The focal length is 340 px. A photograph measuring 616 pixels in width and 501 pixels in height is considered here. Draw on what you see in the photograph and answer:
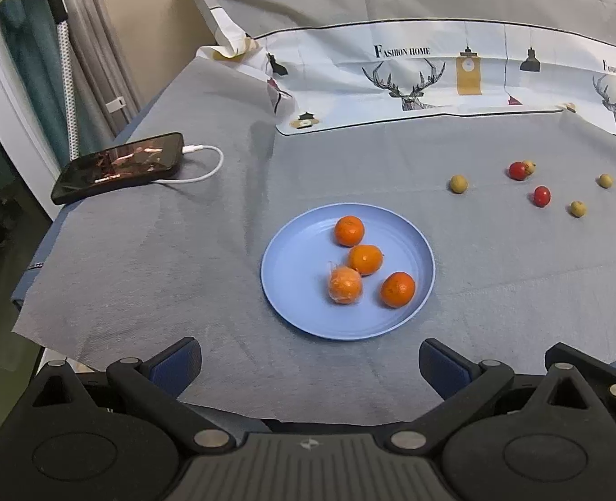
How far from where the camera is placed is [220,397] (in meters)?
0.252

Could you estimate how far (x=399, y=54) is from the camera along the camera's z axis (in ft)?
2.041

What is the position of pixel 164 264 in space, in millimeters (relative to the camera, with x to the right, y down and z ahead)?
(-128, 12, 282)

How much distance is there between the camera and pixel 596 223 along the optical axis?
0.387m

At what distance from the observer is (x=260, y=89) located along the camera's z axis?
1.651 ft

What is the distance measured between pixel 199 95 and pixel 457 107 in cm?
51.0

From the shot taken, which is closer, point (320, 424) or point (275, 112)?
point (320, 424)

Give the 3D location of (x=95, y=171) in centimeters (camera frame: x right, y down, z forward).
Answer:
(-23.8, -9.0, 31.5)

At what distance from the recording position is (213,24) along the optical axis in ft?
1.620

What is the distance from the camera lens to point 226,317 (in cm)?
30.6

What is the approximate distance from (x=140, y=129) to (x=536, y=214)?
1.890ft

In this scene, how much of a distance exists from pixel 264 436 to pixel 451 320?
330mm

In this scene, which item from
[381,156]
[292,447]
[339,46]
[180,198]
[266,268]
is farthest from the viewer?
[339,46]

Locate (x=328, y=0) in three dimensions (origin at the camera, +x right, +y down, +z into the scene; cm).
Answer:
(4.1, -52.4, 55.9)

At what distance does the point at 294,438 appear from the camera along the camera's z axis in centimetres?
6.0

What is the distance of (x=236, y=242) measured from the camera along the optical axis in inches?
15.02

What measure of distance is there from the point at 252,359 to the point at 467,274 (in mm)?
270

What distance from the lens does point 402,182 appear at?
1.654 feet

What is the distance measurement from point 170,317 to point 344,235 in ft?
0.763

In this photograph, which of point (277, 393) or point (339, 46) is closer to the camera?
point (277, 393)

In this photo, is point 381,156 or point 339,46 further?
point 339,46

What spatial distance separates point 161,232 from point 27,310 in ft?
0.492

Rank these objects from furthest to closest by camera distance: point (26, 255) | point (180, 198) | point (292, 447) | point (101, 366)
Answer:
1. point (26, 255)
2. point (180, 198)
3. point (101, 366)
4. point (292, 447)
